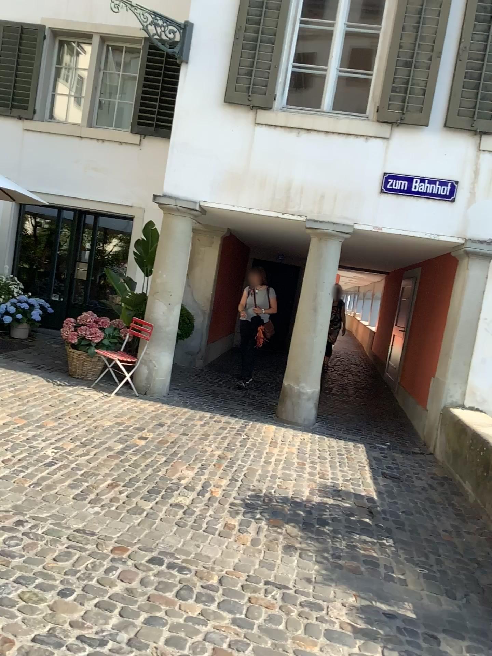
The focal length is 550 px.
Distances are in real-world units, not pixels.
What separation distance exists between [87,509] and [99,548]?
0.44 meters

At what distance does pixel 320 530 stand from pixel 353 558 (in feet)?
1.11

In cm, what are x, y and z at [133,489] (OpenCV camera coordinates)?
(-75, 107, 357)

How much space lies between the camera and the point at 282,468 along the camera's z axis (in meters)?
4.54

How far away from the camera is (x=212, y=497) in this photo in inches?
146

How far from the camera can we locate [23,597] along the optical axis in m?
2.28

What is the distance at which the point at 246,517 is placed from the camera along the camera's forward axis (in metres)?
3.50

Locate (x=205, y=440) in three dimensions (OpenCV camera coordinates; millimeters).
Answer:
(-380, 1036, 4930)

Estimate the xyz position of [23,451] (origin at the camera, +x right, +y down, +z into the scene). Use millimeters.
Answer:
(-1603, 894, 3904)

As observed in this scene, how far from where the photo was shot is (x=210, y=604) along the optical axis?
2467 millimetres

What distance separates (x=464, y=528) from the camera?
4.01 meters

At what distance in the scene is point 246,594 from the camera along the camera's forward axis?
261 cm

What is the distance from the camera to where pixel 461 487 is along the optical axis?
190 inches

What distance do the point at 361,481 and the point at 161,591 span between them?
247cm

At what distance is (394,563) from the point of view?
325 cm
